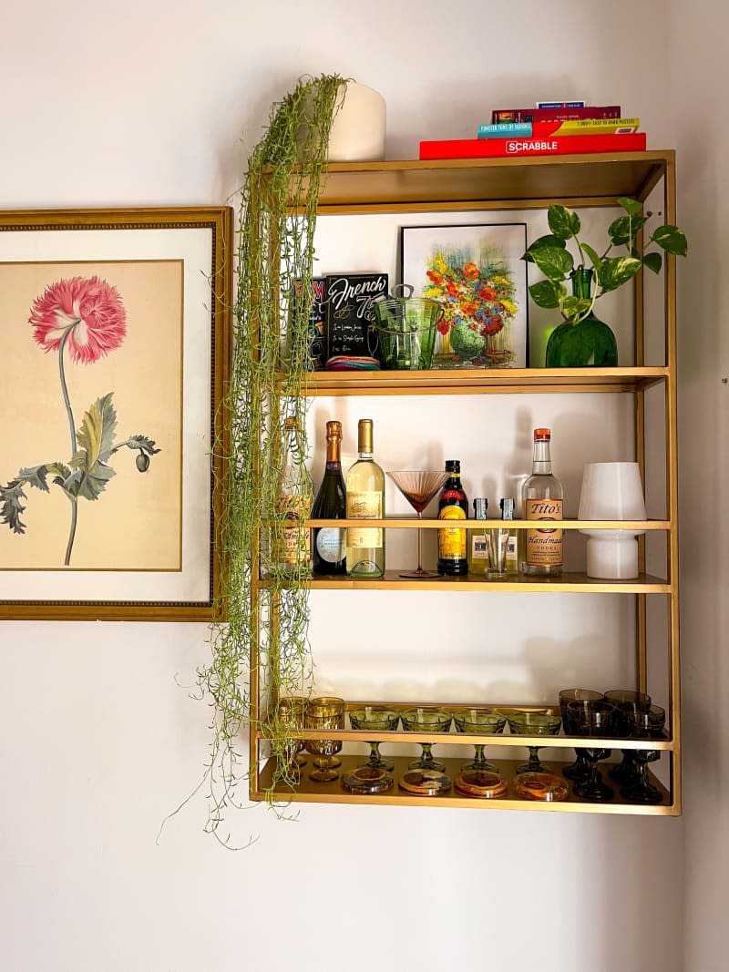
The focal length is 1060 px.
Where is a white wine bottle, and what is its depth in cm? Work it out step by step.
Pixel: (364, 510)
Opposite edges: (364, 419), (366, 577)
Apparent span = sqrt((366 - 364)**2 + (577 - 419)**2) = 158 px
True span ~ 30.6 cm
Distance = focal length * true span / apparent span = 1060 * 30.6 / 158 = 205.3 cm
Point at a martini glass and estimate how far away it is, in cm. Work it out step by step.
Pixel: (419, 502)
Opposite edges: (418, 469), (420, 579)
Apparent span = sqrt((420 - 418)**2 + (579 - 469)**2) = 110 px
True span ~ 21.0 cm
Distance = focal length * true span / apparent span = 1060 * 21.0 / 110 = 202.4 cm
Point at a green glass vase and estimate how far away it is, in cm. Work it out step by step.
Pixel: (581, 335)
Opposite edges: (580, 366), (584, 267)
Apparent span = sqrt((584 - 580)**2 + (366 - 267)**2) = 99 px
True span ~ 18.4 cm
Distance = focal length * true span / apparent span = 1060 * 18.4 / 99 = 197.0 cm
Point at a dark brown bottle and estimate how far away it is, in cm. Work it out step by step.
Pixel: (453, 534)
Opposite edges: (453, 459), (453, 577)
Apparent span = 577 - 459 = 118 px
True span ~ 22.5 cm
Distance = focal length * true span / apparent span = 1060 * 22.5 / 118 = 202.1 cm
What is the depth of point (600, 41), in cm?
212.3
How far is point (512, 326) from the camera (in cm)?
209.4
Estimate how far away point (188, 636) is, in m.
2.17
